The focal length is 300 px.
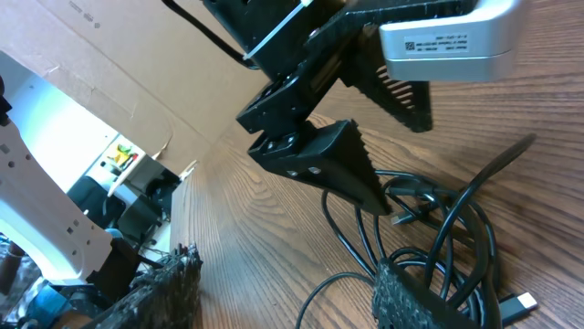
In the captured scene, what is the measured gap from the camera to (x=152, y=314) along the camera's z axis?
6.2cm

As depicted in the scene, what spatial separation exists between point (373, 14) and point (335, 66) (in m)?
0.04

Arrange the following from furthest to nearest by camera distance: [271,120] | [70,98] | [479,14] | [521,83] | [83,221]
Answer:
[70,98] → [83,221] → [521,83] → [271,120] → [479,14]

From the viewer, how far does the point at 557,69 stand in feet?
0.85

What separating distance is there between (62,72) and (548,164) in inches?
39.50

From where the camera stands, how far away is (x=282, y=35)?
138 mm

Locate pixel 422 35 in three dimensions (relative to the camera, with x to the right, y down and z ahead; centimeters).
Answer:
(4.3, -4.2, 9.5)

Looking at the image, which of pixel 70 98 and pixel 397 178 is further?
pixel 70 98

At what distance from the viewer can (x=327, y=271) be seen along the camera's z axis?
30.2 centimetres

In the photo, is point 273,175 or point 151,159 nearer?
point 273,175

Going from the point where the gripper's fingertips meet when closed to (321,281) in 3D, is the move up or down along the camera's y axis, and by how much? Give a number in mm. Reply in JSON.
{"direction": "down", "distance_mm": 85}

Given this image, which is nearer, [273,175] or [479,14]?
[479,14]

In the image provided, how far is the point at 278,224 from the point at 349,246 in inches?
5.78

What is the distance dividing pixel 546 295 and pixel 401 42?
0.593ft

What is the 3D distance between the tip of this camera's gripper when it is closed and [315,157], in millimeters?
57

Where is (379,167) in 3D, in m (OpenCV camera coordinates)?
(0.103, 0.005, 0.344)

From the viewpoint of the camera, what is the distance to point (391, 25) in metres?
0.10

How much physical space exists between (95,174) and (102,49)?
324.1cm

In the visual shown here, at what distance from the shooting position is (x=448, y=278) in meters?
0.20

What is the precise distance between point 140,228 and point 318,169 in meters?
3.91

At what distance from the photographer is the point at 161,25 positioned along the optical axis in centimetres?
82.9

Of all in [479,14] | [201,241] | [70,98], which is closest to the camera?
[479,14]

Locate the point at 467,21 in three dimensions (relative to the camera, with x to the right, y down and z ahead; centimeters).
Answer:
(5.2, -4.1, 8.5)

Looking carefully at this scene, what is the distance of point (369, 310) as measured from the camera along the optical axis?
245 mm

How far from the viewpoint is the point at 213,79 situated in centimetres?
92.2

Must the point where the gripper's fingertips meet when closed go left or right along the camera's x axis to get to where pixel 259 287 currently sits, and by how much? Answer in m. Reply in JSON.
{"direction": "left", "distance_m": 0.037}

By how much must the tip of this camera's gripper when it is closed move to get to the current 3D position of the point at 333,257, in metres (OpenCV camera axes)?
(0.046, 0.063, 0.214)
